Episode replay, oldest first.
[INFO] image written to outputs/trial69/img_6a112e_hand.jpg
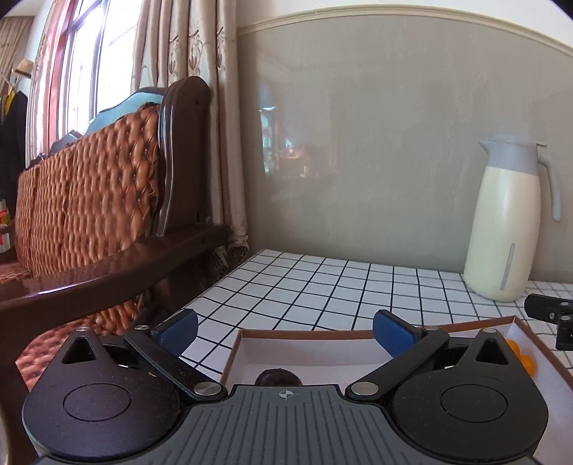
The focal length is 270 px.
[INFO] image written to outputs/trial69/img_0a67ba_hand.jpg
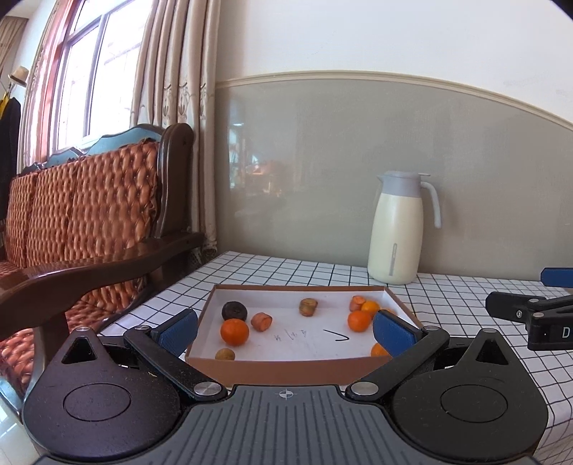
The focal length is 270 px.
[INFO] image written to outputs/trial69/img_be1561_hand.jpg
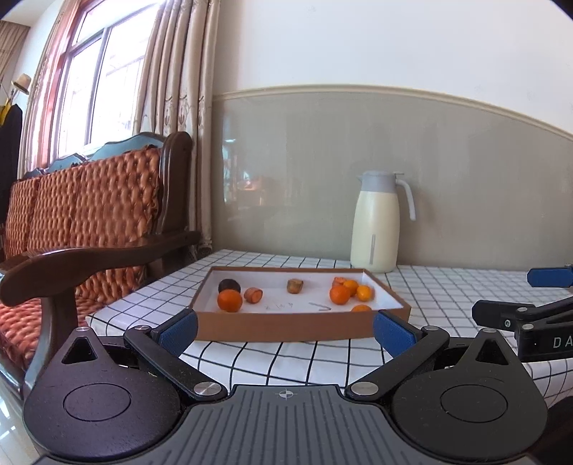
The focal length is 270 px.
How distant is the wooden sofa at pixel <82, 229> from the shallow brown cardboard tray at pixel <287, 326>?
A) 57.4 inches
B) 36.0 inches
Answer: B) 36.0 inches
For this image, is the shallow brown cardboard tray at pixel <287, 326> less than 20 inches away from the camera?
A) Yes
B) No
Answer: A) Yes
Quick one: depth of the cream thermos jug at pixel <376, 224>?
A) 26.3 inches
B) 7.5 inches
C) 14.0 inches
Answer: A) 26.3 inches
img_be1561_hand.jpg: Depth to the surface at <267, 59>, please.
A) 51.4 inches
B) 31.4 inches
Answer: B) 31.4 inches
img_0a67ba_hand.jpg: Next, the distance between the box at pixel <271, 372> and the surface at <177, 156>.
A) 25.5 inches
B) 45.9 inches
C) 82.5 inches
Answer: A) 25.5 inches
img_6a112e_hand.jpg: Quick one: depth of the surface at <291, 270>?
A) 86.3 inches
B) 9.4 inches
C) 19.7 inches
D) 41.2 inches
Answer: C) 19.7 inches
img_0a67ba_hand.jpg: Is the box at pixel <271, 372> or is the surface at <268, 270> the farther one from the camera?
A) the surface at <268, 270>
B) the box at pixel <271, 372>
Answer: A) the surface at <268, 270>
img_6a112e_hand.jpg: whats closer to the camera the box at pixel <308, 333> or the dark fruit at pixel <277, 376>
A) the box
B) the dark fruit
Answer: B) the dark fruit
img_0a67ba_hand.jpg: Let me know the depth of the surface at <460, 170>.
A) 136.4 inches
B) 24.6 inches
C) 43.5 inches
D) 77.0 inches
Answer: B) 24.6 inches
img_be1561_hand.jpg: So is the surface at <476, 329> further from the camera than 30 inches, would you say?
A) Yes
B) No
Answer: B) No
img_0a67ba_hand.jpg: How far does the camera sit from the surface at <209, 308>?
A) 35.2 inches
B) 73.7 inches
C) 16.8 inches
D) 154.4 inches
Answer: C) 16.8 inches
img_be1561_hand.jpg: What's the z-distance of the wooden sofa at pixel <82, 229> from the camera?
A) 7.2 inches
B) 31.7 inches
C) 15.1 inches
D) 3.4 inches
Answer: B) 31.7 inches
